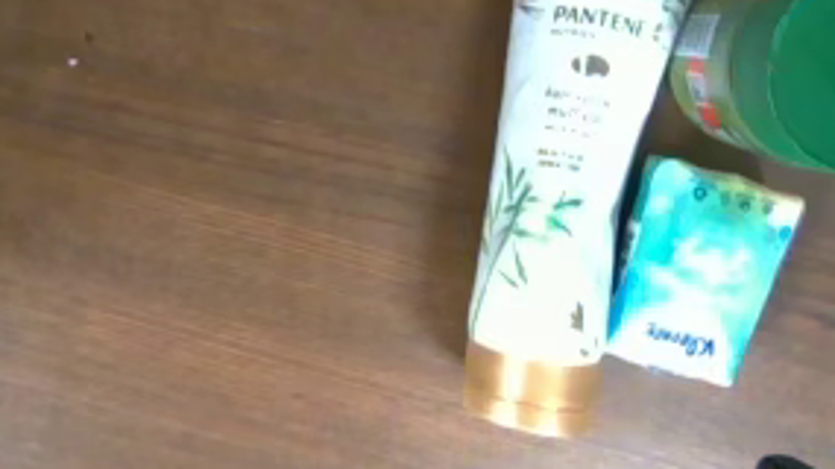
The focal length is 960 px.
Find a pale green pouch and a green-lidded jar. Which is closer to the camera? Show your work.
Pale green pouch: at (716, 224), depth ≈ 33.5 cm
Green-lidded jar: at (833, 71), depth ≈ 27.4 cm
Depths: 27.4 < 33.5
Answer: green-lidded jar
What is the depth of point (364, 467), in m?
0.39
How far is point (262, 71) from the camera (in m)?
0.36
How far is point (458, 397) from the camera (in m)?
0.38
